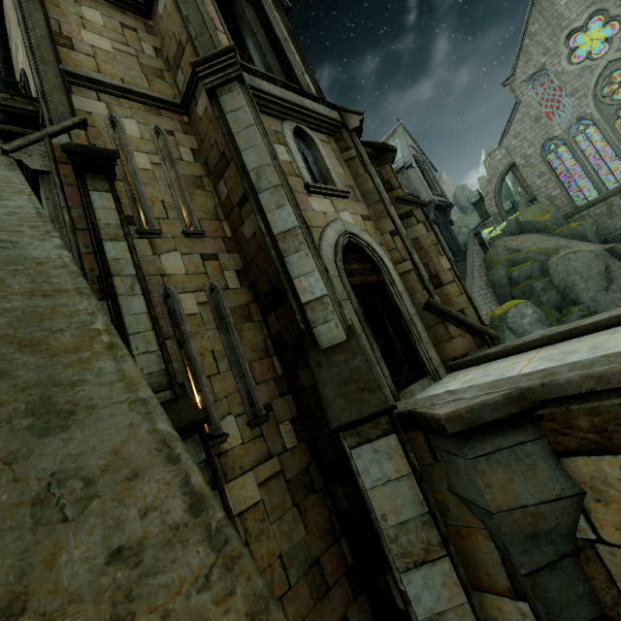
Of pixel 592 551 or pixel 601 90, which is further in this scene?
pixel 601 90

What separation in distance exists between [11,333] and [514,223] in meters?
33.5

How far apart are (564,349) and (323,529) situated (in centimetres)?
551

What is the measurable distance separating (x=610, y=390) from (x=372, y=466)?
2.83 m

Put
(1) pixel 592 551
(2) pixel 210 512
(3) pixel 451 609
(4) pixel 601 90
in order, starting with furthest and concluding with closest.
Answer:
(4) pixel 601 90, (3) pixel 451 609, (1) pixel 592 551, (2) pixel 210 512

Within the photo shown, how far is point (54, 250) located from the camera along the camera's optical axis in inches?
81.0

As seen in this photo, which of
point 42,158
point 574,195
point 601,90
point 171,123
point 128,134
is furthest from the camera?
point 574,195

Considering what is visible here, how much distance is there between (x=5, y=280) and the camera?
1.59m

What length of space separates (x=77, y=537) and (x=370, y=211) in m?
8.71

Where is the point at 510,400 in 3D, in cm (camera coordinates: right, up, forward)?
(221, -99, 343)

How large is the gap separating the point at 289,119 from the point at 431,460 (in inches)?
317

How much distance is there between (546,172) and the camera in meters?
28.9

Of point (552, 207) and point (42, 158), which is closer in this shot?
point (42, 158)

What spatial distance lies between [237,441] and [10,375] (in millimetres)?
5240

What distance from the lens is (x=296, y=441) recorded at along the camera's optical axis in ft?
21.3

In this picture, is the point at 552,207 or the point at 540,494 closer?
the point at 540,494

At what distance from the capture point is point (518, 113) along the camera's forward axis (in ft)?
97.7

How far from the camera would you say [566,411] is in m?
3.27

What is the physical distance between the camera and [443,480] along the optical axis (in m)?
4.41

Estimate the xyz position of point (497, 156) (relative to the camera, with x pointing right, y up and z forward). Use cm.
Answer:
(1891, 1557, 3144)

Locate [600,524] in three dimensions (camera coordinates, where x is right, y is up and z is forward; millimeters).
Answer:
(2986, -2206, 3201)

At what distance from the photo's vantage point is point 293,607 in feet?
17.2

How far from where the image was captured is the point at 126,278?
5258 mm
